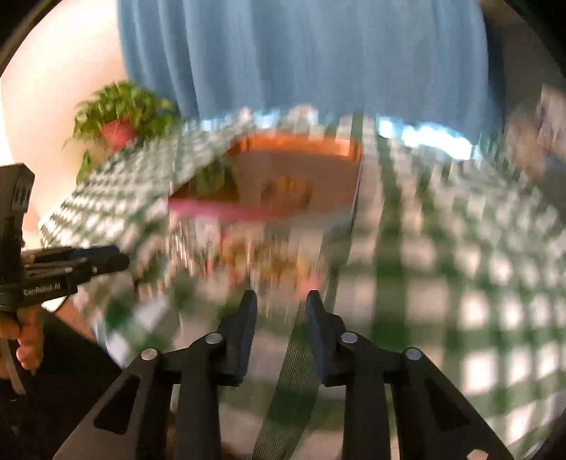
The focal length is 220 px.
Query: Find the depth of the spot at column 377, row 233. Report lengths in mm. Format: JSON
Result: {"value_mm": 197}
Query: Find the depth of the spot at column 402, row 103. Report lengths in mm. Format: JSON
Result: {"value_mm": 377}
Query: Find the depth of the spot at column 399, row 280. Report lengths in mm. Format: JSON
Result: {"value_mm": 155}
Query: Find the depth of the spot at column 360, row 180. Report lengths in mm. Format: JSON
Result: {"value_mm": 277}
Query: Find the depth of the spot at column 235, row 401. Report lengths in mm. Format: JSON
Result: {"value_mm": 108}
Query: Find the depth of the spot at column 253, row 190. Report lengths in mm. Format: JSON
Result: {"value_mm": 286}
